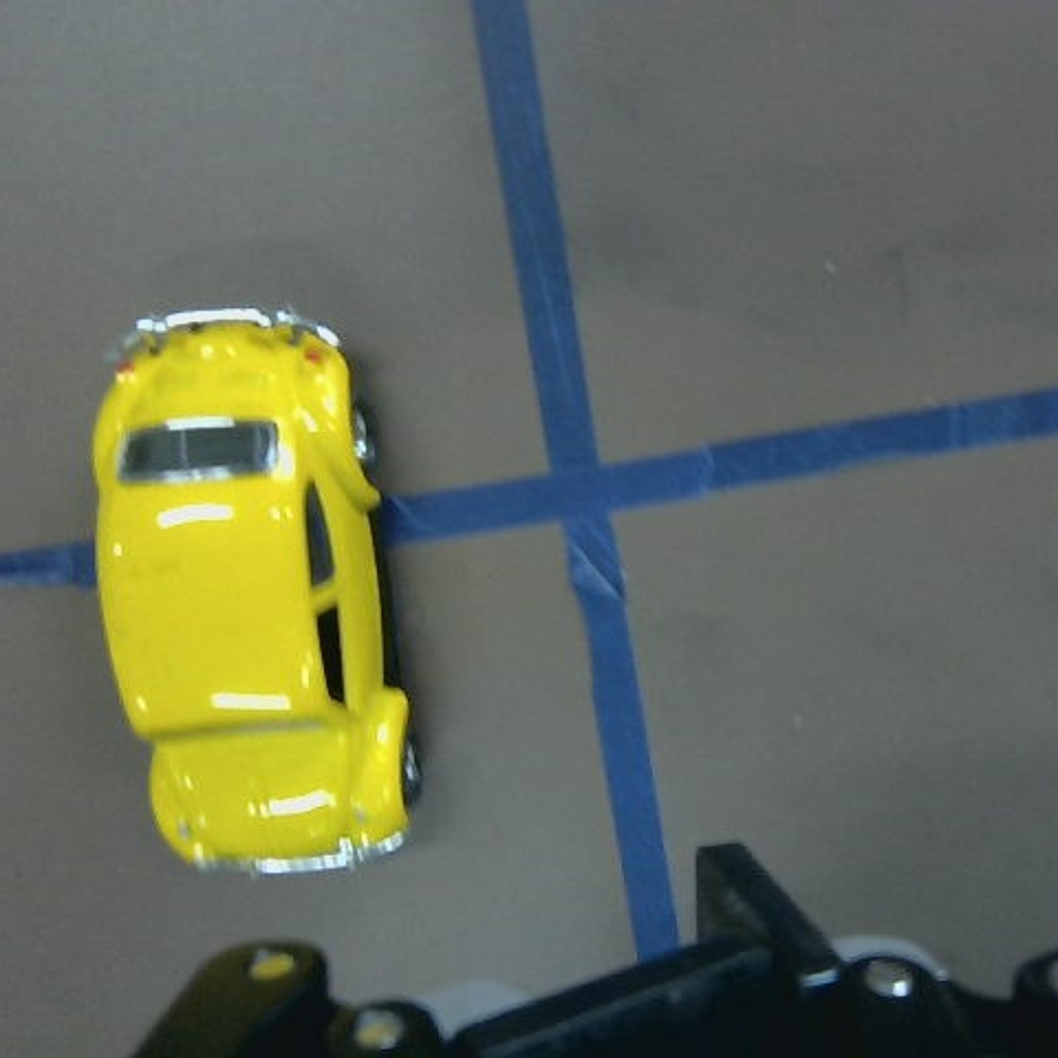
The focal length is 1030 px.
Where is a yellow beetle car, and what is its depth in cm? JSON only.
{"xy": [239, 563], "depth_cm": 17.6}
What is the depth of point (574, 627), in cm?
21.5
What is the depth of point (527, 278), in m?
0.199
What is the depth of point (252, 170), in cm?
19.2
